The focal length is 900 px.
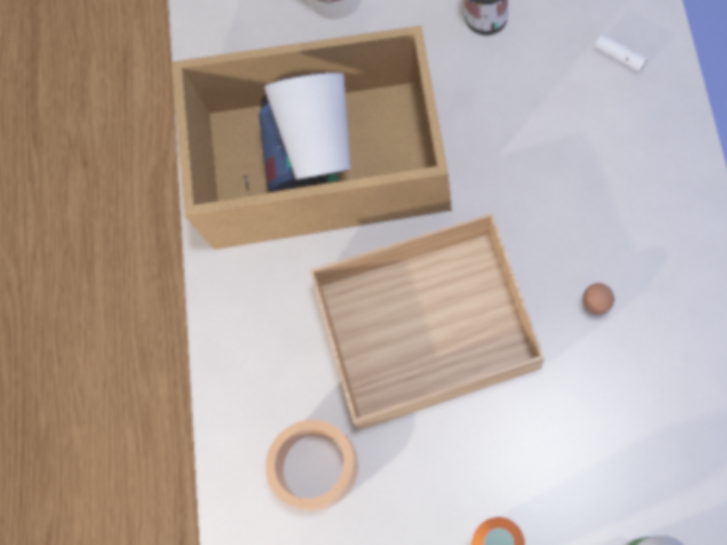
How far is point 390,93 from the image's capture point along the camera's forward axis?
120.8 centimetres

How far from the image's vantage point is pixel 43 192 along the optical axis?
2024mm

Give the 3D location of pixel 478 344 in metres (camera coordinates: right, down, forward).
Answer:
(0.139, 0.088, 1.092)

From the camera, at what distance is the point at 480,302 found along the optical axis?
3.632ft

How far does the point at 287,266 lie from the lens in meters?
1.156

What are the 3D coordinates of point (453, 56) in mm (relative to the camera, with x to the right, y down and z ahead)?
(121, -293, 1217)

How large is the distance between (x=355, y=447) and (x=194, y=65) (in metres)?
0.492

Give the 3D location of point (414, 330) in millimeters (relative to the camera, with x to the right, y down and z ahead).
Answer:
(62, 71, 1107)

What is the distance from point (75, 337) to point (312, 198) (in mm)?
1018

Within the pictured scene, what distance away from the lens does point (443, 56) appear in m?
1.219

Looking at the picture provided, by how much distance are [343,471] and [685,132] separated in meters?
0.613

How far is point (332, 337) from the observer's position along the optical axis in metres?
1.063

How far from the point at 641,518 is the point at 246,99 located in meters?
0.717

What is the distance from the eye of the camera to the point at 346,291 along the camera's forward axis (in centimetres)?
113.3

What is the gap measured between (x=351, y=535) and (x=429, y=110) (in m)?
0.498

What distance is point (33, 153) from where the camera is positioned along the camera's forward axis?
80.91 inches

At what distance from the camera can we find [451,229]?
1079 mm
